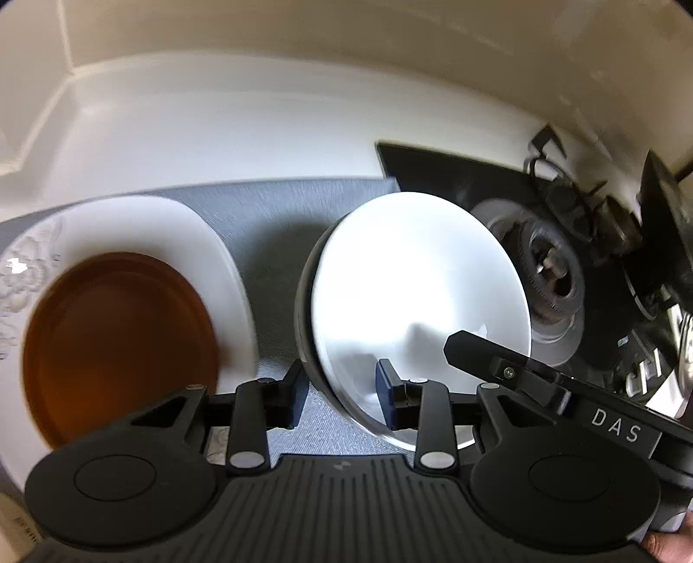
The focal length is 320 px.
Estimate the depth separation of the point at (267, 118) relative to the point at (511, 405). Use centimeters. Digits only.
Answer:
22.6
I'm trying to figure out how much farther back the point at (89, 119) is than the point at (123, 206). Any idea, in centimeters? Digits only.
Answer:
5.4
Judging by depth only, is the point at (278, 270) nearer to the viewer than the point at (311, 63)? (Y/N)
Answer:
Y
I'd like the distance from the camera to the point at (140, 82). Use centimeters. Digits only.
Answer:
25.3
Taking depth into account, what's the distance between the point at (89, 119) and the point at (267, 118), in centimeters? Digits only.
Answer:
21.7
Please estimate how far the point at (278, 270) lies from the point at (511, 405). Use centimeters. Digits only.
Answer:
19.2
